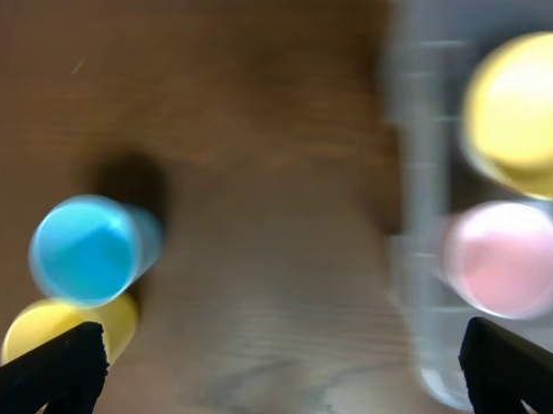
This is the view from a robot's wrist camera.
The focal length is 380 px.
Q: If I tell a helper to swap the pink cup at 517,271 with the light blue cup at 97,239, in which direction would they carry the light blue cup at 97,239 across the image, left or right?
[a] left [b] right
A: b
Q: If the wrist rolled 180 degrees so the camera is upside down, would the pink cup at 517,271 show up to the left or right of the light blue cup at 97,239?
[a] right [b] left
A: b
